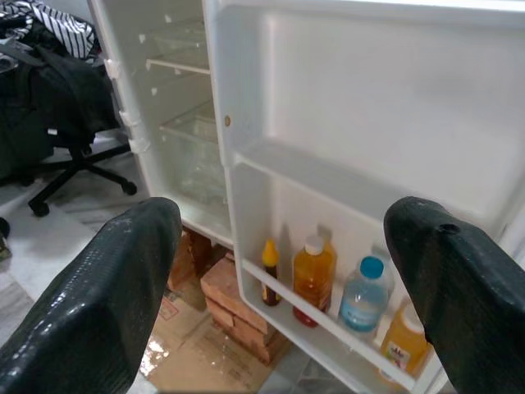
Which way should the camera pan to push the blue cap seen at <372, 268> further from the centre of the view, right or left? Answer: left
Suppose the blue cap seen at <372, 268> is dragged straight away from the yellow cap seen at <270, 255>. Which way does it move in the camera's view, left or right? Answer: right
